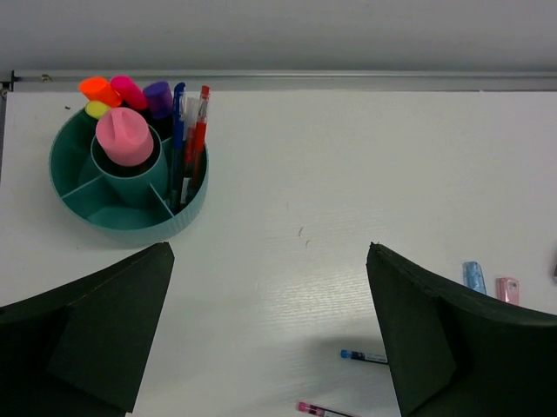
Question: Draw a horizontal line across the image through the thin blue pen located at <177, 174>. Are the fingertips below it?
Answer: yes

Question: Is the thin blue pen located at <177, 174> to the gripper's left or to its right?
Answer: left

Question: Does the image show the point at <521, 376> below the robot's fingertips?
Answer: yes

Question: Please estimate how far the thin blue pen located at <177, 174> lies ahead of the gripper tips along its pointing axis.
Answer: 182 millimeters

